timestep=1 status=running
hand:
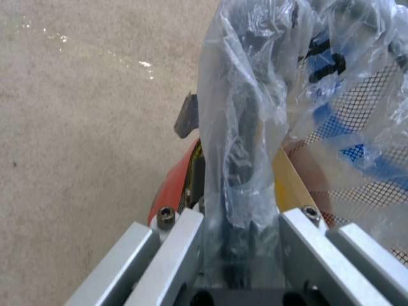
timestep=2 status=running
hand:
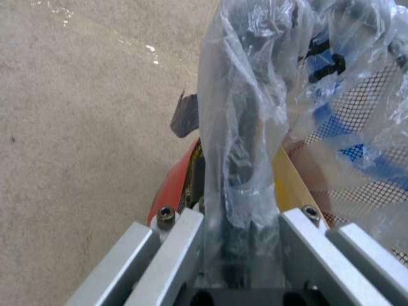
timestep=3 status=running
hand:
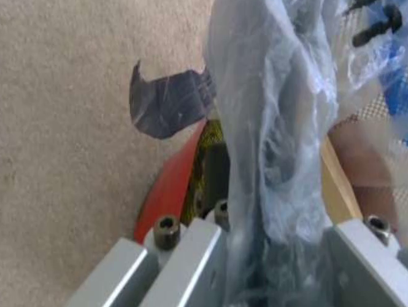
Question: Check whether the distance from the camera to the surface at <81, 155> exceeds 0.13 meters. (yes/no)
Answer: yes

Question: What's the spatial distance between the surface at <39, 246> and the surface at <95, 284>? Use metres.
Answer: Best guess: 0.230 meters.

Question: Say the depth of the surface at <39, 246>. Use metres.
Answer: About 0.270 meters from the camera.

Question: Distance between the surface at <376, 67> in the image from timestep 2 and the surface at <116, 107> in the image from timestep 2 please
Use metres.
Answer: My estimate is 0.425 meters.

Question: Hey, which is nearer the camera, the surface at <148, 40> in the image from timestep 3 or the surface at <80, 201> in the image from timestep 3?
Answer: The surface at <80, 201> in the image from timestep 3 is in front.

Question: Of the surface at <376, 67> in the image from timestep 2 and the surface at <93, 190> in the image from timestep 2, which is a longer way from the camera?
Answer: The surface at <93, 190> in the image from timestep 2 sits farther back.

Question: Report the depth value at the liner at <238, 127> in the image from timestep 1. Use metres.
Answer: Approximately 0.094 meters.

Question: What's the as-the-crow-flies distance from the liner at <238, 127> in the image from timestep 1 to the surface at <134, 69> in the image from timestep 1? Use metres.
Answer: It comes to 0.499 meters.

